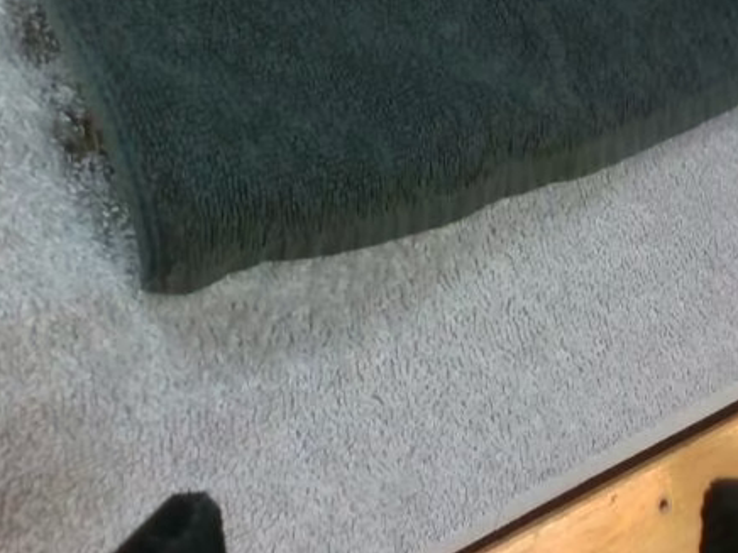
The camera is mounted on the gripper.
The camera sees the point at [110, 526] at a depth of 26.9 centimeters.
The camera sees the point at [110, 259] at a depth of 27.2 centimeters.
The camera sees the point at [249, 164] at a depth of 27.5 centimeters.
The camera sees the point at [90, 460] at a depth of 26.7 centimeters.
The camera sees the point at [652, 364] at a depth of 35.6 centimeters.
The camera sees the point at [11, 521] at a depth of 25.8 centimeters.
